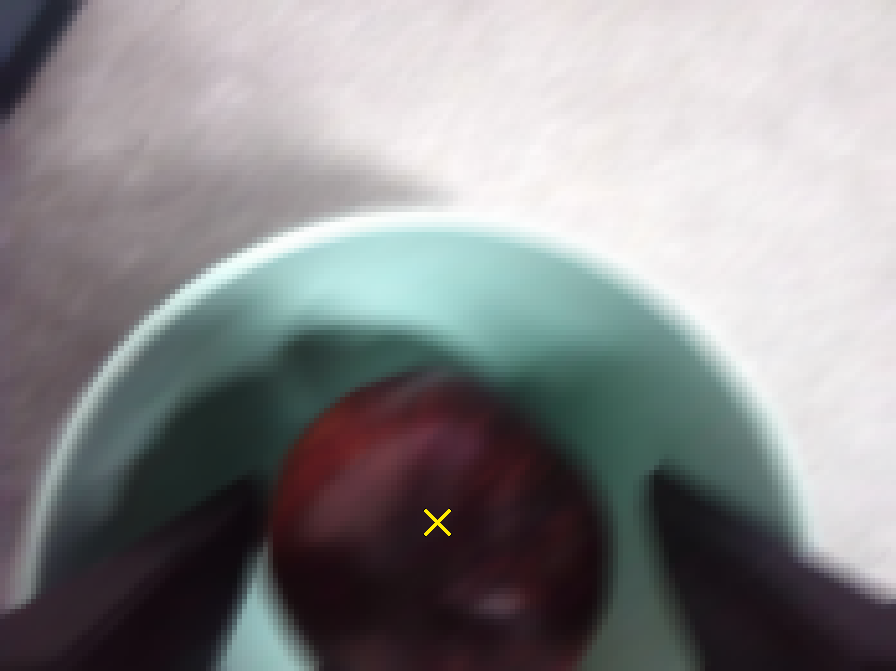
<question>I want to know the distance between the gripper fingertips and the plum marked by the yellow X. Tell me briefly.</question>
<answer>Distance is 2.8 centimetres.</answer>
